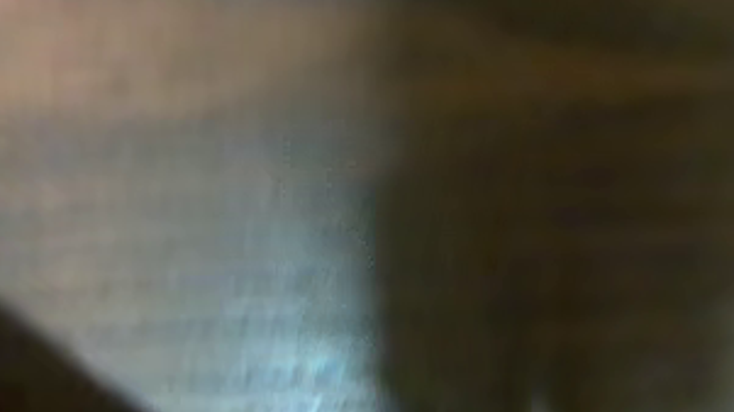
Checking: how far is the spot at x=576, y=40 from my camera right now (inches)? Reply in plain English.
The estimated depth of the spot at x=576, y=40 from the camera is 3.5 in.
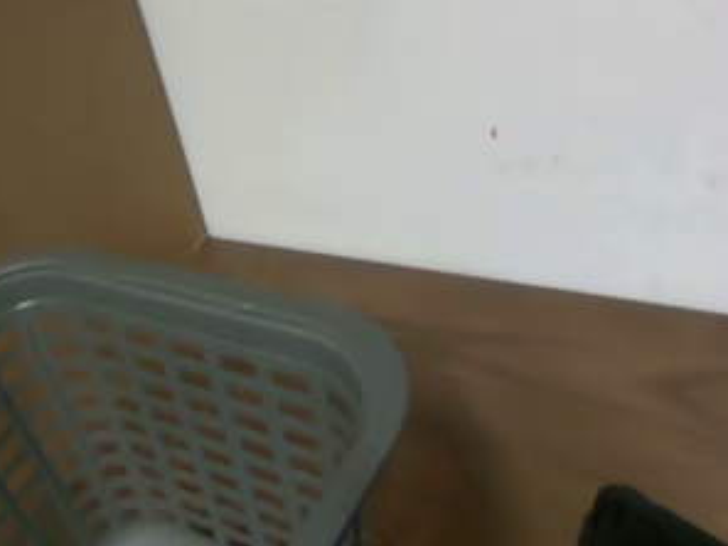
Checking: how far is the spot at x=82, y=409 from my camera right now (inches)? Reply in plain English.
The estimated depth of the spot at x=82, y=409 from the camera is 20.8 in.
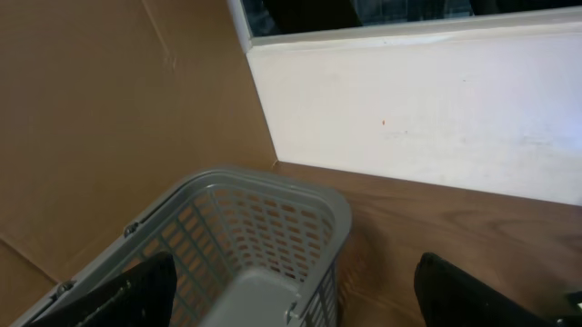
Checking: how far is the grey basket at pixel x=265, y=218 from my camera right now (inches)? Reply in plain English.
The estimated depth of the grey basket at pixel x=265, y=218 from the camera is 19.4 in.
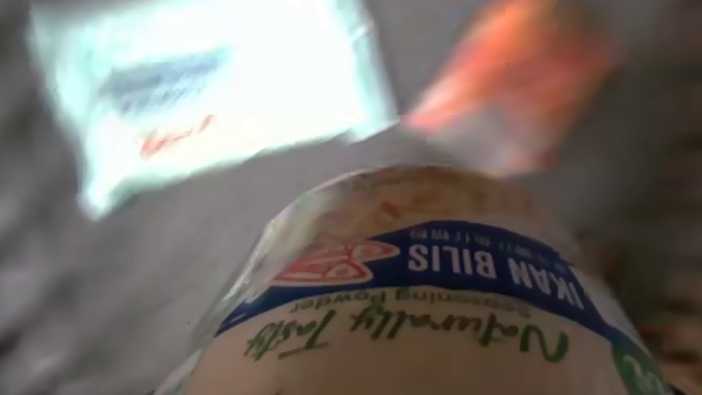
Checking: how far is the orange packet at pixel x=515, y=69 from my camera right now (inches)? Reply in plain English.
The estimated depth of the orange packet at pixel x=515, y=69 from the camera is 9.9 in.
